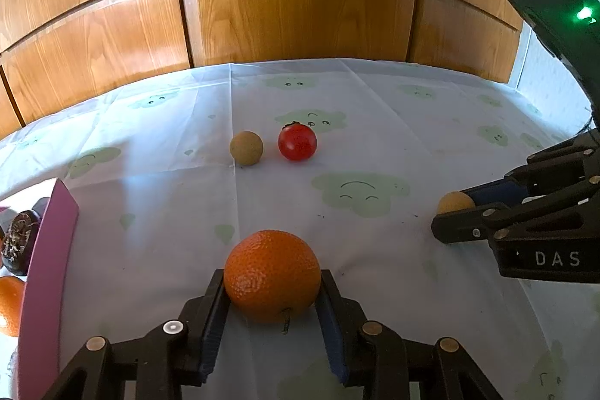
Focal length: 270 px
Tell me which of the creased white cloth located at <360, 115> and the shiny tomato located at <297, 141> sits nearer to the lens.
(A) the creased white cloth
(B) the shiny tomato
B
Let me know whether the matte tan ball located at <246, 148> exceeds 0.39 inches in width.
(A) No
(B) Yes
B
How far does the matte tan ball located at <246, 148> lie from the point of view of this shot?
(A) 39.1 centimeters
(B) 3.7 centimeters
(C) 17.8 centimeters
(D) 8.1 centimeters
C
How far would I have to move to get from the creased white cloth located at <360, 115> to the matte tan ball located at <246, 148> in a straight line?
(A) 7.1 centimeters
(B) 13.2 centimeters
B
